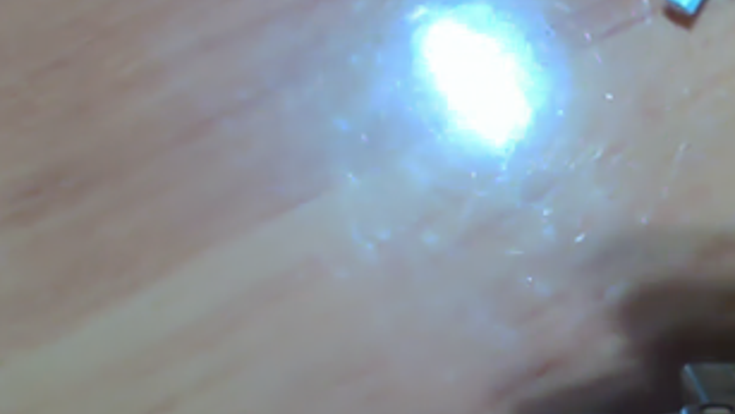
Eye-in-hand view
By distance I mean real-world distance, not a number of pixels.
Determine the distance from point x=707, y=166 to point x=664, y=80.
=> Measured in 3D, the distance from point x=707, y=166 to point x=664, y=80 is 3.1 centimetres.
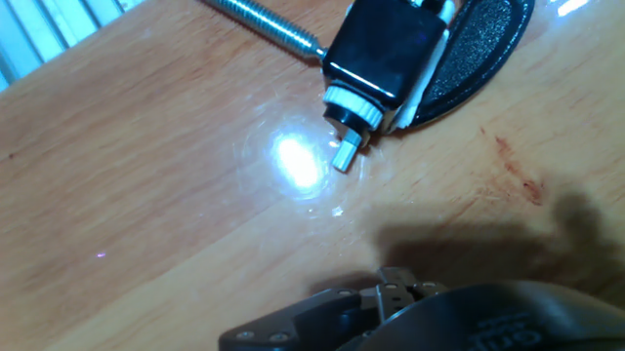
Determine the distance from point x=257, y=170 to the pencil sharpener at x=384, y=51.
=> Measured in 3D, the distance from point x=257, y=170 to the pencil sharpener at x=384, y=51 is 12.4 centimetres.
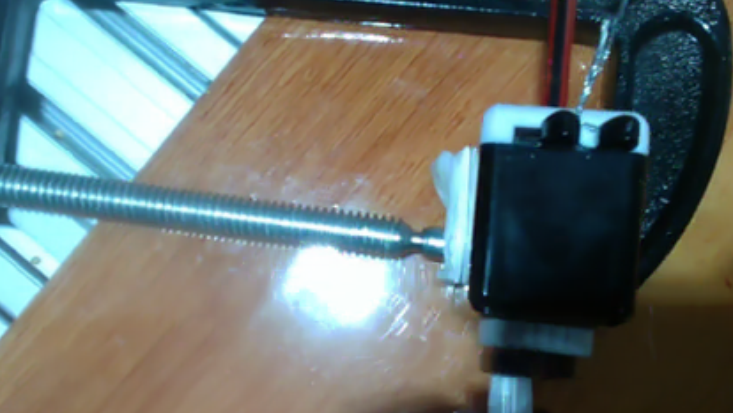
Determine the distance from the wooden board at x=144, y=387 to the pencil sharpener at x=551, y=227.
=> Measured in 3D, the distance from the wooden board at x=144, y=387 to the pencil sharpener at x=551, y=227 is 16.9 centimetres.
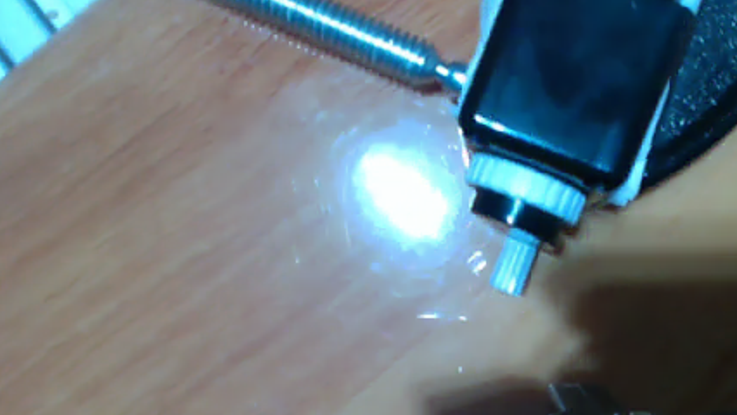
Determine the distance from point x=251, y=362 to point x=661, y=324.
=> Measured in 3D, the distance from point x=251, y=362 to point x=661, y=324 is 14.0 centimetres.
